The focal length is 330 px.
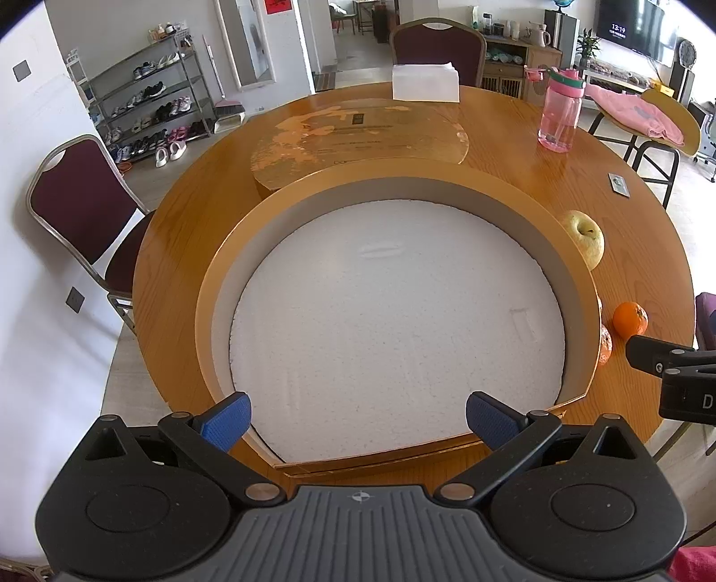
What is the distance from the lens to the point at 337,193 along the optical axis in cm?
39.1

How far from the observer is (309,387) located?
286mm

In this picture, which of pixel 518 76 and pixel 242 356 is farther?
pixel 518 76

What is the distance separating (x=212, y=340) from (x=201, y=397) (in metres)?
0.073

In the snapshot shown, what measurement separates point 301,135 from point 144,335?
0.399m

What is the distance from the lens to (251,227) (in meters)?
0.333

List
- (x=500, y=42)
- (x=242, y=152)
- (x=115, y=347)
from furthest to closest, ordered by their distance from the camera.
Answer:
(x=500, y=42) > (x=115, y=347) > (x=242, y=152)

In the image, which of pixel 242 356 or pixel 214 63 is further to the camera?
pixel 214 63

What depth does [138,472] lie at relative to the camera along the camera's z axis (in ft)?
0.185

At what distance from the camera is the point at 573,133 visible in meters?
0.483

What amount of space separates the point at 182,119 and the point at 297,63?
118.3 centimetres

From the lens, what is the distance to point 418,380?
0.284 meters

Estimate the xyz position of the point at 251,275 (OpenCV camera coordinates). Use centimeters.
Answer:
(-12.5, -4.3, 35.8)

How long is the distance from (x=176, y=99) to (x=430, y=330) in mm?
3285

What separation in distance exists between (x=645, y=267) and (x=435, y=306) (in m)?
0.346

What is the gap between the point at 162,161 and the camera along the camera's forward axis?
7.528 feet

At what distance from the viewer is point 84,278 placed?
107.2cm

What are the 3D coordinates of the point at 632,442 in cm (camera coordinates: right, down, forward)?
(7.5, 3.6, 6.4)

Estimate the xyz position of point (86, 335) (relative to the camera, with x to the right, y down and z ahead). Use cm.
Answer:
(-119.8, 9.8, 107.0)

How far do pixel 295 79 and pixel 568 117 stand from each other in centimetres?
271.4

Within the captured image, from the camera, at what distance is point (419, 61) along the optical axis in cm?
106.9

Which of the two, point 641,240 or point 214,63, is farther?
point 214,63

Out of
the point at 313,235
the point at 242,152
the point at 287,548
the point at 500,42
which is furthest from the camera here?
the point at 500,42
